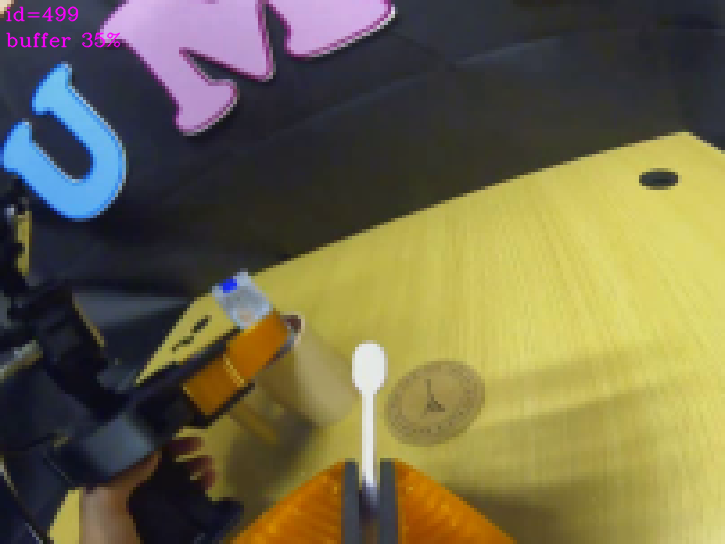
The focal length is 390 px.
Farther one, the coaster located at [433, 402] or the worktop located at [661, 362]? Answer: The coaster
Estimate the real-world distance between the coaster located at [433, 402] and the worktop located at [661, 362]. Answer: 7.5 inches
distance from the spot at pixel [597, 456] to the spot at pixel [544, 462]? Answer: 1.5 inches
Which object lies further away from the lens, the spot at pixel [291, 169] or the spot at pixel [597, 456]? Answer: The spot at pixel [291, 169]
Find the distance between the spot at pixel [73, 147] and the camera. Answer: 20.5 inches
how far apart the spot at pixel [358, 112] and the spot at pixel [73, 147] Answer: 20.6 inches
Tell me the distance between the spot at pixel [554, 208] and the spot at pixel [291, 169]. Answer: 15.5 inches
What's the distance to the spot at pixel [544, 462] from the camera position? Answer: 8.0 inches
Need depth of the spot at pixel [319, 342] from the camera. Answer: 12.9 inches
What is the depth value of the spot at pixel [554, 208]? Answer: 17.4 inches
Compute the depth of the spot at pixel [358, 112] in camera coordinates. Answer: 20.0 inches
